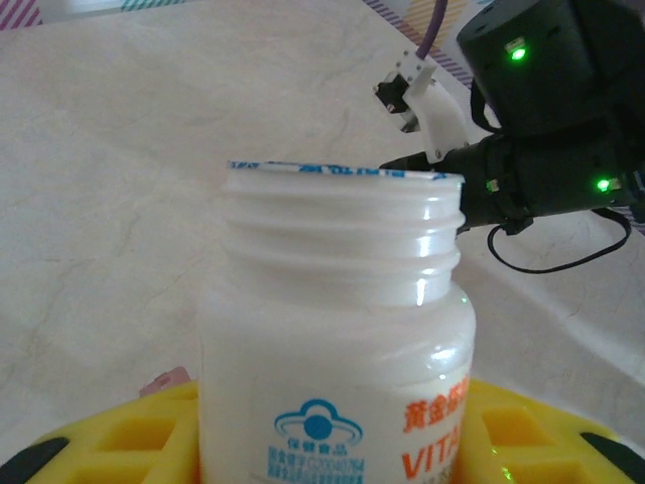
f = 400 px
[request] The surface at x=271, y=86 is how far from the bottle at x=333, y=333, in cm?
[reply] 46.1 centimeters.
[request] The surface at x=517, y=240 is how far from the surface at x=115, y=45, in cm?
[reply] 49.6 centimeters.
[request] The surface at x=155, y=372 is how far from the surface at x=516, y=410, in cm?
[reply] 25.2 centimeters.
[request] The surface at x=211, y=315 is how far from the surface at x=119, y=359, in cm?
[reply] 24.7 centimeters.
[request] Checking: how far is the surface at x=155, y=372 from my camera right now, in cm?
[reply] 26.7 centimeters.
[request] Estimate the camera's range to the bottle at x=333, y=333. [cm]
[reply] 5.1 centimeters.
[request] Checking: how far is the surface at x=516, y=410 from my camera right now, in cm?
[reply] 6.8 centimeters.
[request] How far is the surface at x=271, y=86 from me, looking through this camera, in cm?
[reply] 46.4 centimeters.
